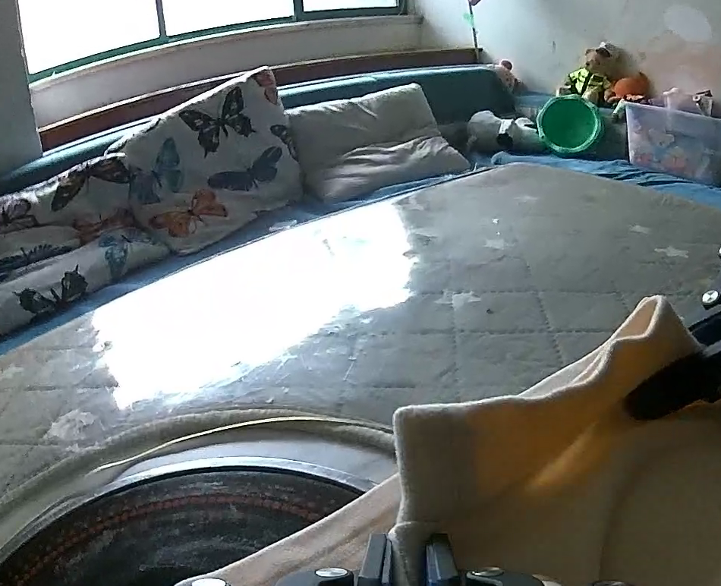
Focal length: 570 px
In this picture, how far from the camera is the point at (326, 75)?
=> 7.7 ft.
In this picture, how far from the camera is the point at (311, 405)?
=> 0.9 ft.
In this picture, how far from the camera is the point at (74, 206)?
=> 4.8 ft.
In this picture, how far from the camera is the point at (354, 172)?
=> 6.0 ft.
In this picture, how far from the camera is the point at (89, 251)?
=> 4.7 ft.
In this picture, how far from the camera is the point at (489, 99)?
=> 7.8 ft.
